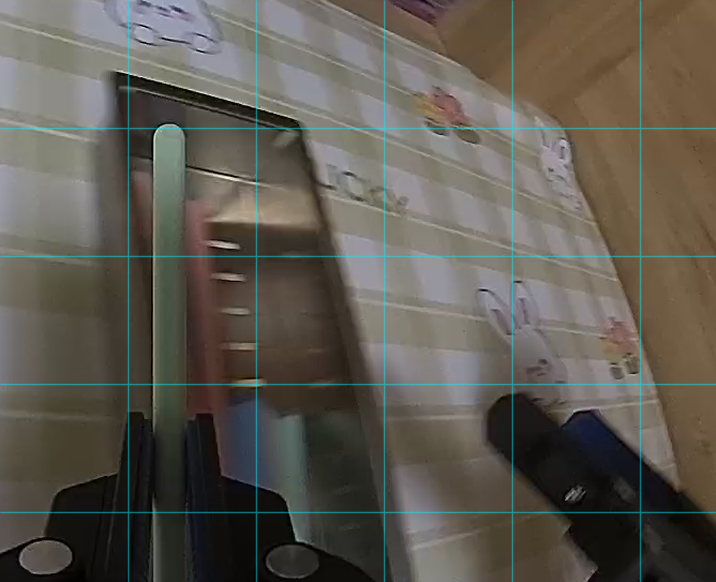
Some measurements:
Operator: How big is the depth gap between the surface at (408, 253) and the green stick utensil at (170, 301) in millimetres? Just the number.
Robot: 247
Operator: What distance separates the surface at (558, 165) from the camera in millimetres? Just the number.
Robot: 641
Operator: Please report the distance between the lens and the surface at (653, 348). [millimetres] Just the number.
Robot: 592
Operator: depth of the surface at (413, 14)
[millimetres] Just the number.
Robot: 633
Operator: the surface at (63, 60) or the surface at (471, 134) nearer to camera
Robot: surface at (63, 60)
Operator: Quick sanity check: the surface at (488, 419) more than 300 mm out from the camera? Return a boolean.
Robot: False
